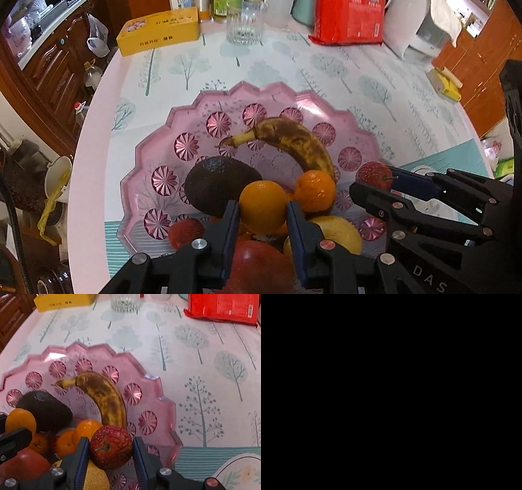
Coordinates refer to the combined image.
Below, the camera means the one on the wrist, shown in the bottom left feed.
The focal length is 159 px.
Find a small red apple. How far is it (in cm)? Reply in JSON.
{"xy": [111, 447], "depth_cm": 10.3}
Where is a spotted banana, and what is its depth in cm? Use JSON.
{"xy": [107, 397], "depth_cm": 19.4}
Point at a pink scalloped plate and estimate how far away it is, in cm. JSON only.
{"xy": [159, 403], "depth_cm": 17.5}
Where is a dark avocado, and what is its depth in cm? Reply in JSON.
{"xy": [47, 410], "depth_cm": 19.8}
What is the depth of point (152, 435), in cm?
17.6
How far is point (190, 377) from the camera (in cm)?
26.1
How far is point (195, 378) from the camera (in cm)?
25.9
